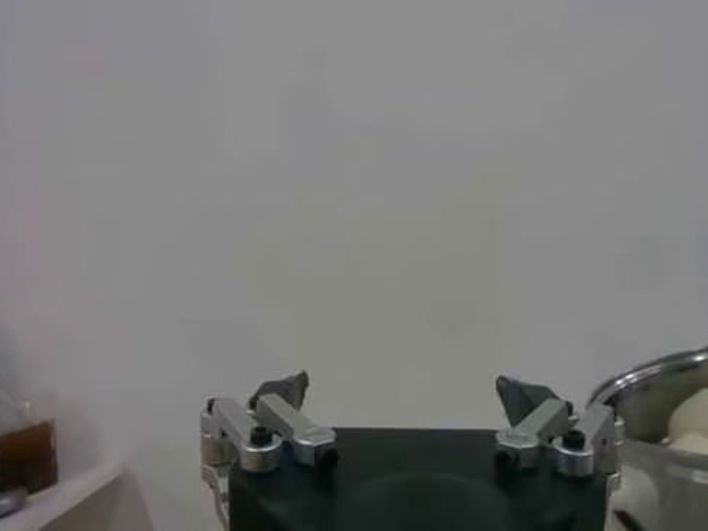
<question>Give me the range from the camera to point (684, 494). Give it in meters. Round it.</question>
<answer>approximately 0.27 m</answer>
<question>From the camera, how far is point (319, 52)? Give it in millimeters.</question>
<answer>approximately 715 mm</answer>
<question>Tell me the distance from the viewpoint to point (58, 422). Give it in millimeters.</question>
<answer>approximately 752 mm</answer>
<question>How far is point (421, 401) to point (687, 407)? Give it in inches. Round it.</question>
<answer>approximately 14 in</answer>
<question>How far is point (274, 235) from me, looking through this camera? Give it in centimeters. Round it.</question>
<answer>approximately 72 cm</answer>
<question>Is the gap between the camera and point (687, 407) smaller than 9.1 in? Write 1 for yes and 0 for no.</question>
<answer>0</answer>
